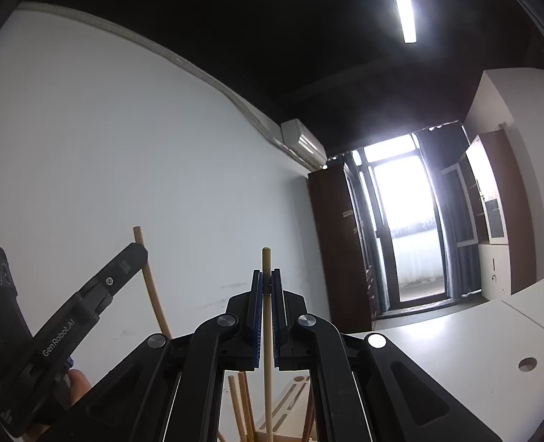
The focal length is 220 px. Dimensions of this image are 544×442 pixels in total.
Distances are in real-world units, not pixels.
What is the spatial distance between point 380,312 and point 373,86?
2.72 metres

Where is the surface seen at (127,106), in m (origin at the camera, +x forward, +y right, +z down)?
(0.682, -0.587, -0.470)

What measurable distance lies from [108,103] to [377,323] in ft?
9.88

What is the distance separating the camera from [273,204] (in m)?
1.56

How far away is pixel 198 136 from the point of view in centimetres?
104.4

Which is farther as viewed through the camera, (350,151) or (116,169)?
(350,151)

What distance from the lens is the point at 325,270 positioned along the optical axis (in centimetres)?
210.4

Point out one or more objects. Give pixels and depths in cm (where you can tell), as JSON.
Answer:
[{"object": "bright glass door", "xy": [405, 220]}, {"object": "white wall", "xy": [126, 169], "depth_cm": 66.3}, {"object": "white tabletop", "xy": [452, 336]}, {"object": "air conditioner", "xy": [303, 142], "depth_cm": 204.1}, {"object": "light wooden holder", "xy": [285, 398]}, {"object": "pale chopstick", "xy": [267, 350]}]

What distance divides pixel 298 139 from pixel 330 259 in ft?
3.86

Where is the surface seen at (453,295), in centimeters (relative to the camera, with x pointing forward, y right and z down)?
(194.1, 223.1, 90.2)

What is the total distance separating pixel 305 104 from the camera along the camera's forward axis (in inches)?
87.97

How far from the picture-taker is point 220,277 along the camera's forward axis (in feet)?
3.15

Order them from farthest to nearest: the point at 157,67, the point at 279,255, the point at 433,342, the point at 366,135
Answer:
the point at 366,135
the point at 279,255
the point at 157,67
the point at 433,342

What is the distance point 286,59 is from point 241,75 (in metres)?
0.44

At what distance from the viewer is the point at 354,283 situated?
6.358ft

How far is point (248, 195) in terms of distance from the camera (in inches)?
51.83

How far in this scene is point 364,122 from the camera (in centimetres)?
245.0

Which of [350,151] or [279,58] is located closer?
[279,58]
